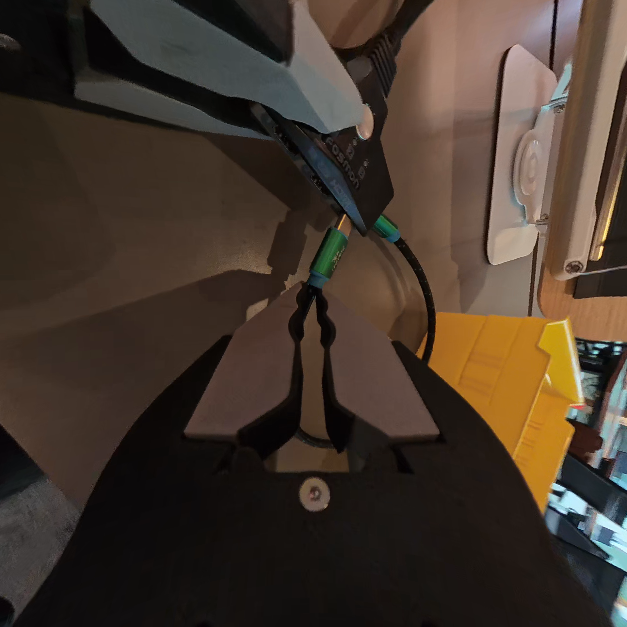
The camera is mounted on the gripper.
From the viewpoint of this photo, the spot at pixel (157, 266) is 5.0 inches away.
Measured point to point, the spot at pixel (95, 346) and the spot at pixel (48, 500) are 40.1 inches apart.
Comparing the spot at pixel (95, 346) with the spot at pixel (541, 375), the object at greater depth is the spot at pixel (541, 375).
